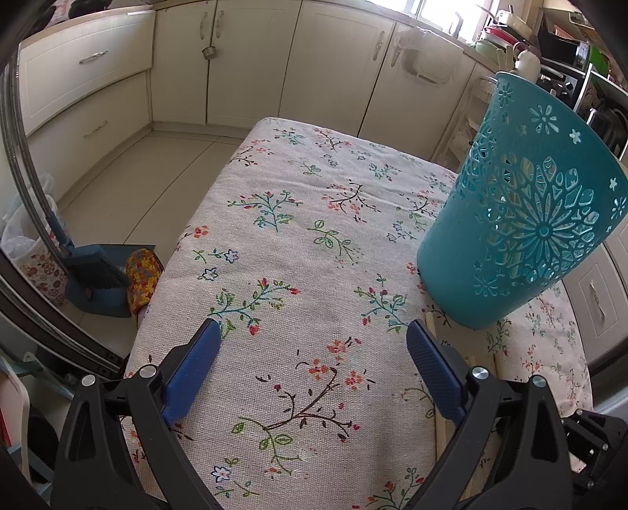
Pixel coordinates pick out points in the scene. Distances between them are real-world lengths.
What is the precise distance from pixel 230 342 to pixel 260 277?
4.5 cm

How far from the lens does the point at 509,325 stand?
16.3 centimetres

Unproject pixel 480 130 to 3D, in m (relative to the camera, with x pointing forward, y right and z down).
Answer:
(0.111, 0.107, -0.080)

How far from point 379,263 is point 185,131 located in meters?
1.31

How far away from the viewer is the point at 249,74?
31.39 inches

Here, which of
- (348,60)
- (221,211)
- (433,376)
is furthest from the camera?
(348,60)

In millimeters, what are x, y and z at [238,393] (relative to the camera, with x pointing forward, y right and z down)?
(99, -36, 67)

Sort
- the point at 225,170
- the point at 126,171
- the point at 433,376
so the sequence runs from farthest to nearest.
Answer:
1. the point at 126,171
2. the point at 225,170
3. the point at 433,376

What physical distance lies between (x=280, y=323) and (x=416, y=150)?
1.11 meters

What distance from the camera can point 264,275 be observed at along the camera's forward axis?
145mm

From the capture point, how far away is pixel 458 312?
0.15 metres

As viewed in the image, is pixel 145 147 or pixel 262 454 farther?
pixel 145 147

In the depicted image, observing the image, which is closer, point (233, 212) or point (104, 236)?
point (233, 212)

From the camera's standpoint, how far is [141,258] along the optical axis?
45.6cm

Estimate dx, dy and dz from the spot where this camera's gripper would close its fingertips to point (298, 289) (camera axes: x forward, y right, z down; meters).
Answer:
(0.015, -0.008, -0.014)

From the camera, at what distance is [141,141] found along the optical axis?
0.96 metres

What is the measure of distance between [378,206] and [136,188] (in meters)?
0.97

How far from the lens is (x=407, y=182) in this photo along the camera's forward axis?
264 millimetres

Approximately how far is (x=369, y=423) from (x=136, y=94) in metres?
1.42

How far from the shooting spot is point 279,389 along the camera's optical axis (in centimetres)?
10.6

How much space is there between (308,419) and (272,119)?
32.6cm

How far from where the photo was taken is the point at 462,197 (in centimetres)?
12.9

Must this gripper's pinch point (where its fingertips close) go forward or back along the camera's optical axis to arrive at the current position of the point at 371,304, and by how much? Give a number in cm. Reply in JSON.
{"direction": "forward", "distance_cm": 2.0}

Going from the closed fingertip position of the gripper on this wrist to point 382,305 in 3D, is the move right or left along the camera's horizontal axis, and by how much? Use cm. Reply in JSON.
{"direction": "right", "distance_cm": 4.6}

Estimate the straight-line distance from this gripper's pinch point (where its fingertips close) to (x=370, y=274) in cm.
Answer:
5.8

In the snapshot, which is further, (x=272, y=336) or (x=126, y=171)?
(x=126, y=171)

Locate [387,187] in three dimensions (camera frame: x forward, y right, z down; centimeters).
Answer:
(24.2, 8.1, -7.3)
